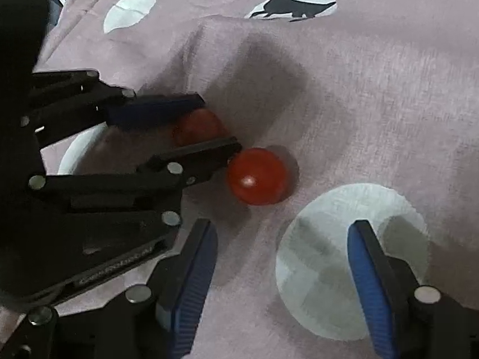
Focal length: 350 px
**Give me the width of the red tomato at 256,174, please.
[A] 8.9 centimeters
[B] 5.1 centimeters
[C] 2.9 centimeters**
[C]

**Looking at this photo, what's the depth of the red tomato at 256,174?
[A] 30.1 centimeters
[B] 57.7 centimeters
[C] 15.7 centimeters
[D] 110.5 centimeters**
[C]

